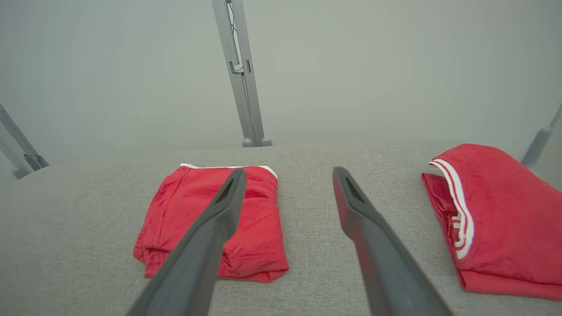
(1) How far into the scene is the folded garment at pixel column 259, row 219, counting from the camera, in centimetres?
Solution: 25.1cm
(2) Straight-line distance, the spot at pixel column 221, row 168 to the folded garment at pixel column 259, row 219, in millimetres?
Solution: 117mm
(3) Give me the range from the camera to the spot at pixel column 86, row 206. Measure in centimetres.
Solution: 35.5cm
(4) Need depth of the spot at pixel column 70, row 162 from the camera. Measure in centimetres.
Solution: 52.2cm
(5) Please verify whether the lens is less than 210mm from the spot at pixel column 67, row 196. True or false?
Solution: false
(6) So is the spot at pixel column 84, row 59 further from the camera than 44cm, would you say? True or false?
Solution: true
